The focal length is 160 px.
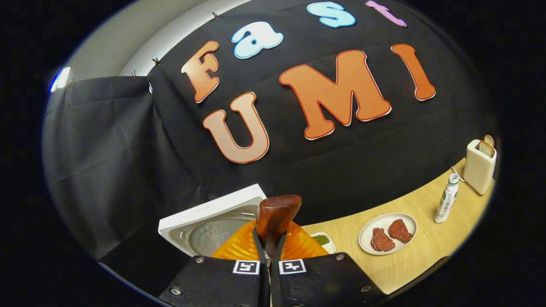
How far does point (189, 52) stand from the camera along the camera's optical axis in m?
0.563

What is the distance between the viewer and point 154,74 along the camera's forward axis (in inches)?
25.78

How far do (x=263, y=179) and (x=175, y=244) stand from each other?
495 millimetres

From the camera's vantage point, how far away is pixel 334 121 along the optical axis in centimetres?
51.1

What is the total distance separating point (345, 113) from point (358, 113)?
0.050 metres

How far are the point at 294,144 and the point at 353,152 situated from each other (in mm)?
229

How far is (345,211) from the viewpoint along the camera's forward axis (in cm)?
62.1

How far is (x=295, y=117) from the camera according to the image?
544mm

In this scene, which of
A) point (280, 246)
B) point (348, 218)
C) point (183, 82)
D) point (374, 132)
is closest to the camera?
point (280, 246)

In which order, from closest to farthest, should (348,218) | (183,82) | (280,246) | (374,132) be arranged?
(280,246), (374,132), (348,218), (183,82)

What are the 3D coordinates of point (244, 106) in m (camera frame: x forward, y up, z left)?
(0.573, 0.208, 0.110)

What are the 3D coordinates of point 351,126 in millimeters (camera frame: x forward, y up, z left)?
(502, 105, -281)

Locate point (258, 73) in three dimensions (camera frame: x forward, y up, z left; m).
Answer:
(0.519, 0.347, 0.053)

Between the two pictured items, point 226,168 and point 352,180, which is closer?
point 352,180

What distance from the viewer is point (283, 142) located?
58.6 centimetres

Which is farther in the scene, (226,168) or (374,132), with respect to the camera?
(226,168)

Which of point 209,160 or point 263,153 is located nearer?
point 263,153

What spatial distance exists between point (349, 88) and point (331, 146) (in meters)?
0.249

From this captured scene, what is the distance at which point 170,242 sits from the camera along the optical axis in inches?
7.34

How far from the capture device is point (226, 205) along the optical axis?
0.707ft

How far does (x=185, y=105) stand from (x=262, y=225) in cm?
77.8

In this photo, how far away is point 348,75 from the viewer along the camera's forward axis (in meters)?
0.437

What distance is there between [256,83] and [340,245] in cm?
75.1
